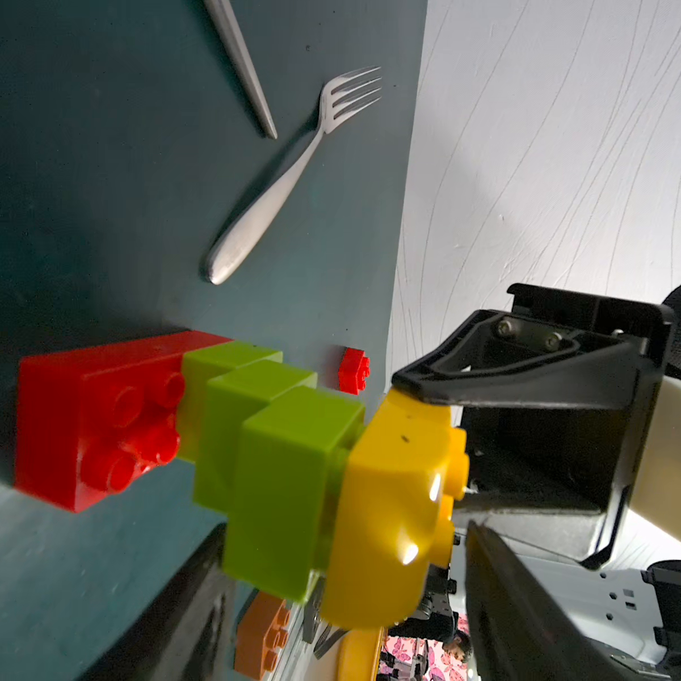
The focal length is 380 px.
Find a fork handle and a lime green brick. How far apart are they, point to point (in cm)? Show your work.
Fork handle: pixel (235, 244), depth ≈ 16.1 cm
Lime green brick: pixel (295, 443), depth ≈ 7.3 cm
Difference across the image ≈ 6.6 cm
Depth difference = 16.1 - 7.3 = 8.8 cm
Total distance = √(difference across the image² + depth difference²) = √(6.6² + 8.8²) = 11.0 cm
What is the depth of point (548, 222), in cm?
59.0
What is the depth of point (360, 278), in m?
0.40
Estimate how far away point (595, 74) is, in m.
0.53
